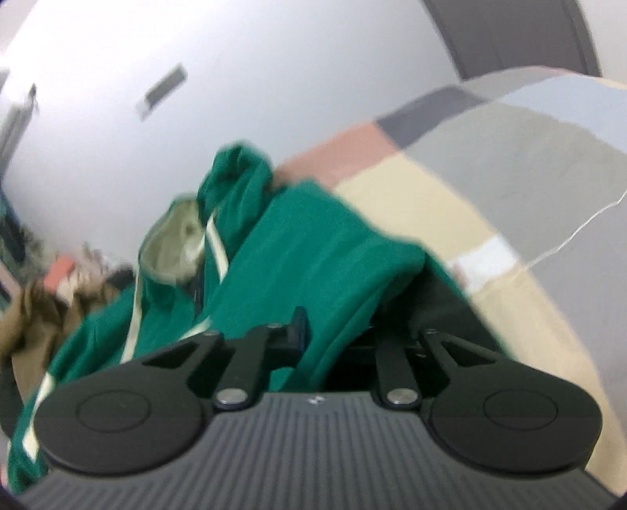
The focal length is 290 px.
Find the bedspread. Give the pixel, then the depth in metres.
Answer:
[509,195], 0.187 metres

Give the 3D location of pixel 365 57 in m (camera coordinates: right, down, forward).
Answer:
(0.257, -0.981, 1.281)

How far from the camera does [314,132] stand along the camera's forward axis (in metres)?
1.46

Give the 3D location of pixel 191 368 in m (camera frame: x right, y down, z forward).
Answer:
(-0.032, 0.032, 0.066)

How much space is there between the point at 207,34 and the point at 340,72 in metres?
0.73

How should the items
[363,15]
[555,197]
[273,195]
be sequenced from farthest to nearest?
[363,15], [273,195], [555,197]

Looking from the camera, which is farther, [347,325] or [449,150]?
[449,150]

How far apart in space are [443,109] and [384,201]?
0.21m

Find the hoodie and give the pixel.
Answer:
(313, 243)

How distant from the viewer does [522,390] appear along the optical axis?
0.162 ft

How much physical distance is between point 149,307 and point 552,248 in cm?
44.2

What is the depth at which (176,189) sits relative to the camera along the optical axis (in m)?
1.52

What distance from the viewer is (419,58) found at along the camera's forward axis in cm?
128.2

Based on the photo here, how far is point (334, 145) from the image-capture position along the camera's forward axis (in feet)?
1.45

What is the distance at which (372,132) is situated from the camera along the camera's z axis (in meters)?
0.41

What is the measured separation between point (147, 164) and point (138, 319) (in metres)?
1.44

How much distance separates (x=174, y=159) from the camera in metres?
1.45

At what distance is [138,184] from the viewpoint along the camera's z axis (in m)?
1.48

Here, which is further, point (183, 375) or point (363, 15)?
point (363, 15)
